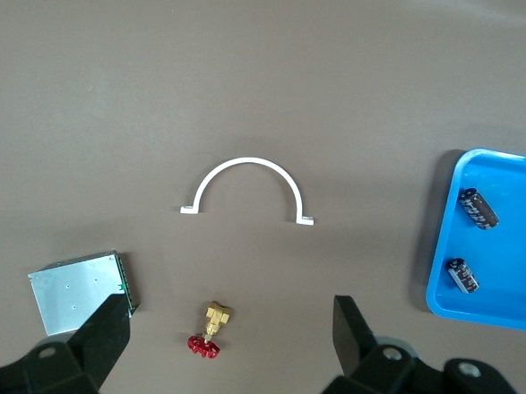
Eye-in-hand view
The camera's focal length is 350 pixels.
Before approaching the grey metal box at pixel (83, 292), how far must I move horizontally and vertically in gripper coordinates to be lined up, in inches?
9.4 in left; 5.0 in down

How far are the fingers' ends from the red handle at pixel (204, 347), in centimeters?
40.5 cm

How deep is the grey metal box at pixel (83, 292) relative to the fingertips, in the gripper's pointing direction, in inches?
13.0 in

